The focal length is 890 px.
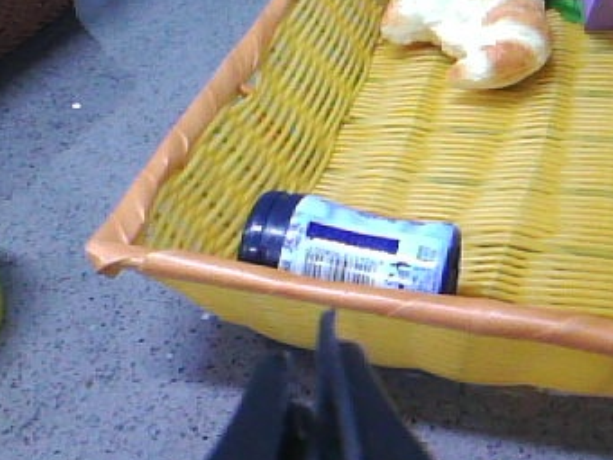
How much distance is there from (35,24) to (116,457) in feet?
1.23

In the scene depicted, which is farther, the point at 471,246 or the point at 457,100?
the point at 457,100

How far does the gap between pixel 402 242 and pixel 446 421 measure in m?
0.07

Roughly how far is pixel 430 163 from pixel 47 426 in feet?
0.72

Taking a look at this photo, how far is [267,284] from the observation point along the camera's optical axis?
11.49 inches

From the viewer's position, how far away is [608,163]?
433 millimetres

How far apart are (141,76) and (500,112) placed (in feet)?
0.74

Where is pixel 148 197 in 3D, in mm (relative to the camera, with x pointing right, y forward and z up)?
(-60, 338, 12)

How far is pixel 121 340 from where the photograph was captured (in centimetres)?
36.8

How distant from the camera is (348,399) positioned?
9.8 cm

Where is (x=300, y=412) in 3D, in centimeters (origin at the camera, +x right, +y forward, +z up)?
(-0.1, 9.8, -2.0)

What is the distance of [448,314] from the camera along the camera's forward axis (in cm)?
28.0

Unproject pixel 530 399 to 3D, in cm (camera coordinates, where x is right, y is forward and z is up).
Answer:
(8.2, 33.2, -6.2)

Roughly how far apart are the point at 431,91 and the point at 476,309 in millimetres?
239

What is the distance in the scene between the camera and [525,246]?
0.39 metres

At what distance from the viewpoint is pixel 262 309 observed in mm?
311

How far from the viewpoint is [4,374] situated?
357mm

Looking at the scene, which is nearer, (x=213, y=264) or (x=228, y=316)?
(x=213, y=264)

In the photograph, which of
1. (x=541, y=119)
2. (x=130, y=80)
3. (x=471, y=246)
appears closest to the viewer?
(x=471, y=246)

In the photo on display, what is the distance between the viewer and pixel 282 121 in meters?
0.44

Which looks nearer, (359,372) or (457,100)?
(359,372)

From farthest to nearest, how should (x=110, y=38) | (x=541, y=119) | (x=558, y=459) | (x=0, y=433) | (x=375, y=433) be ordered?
1. (x=110, y=38)
2. (x=541, y=119)
3. (x=0, y=433)
4. (x=558, y=459)
5. (x=375, y=433)

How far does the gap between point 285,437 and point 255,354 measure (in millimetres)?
268
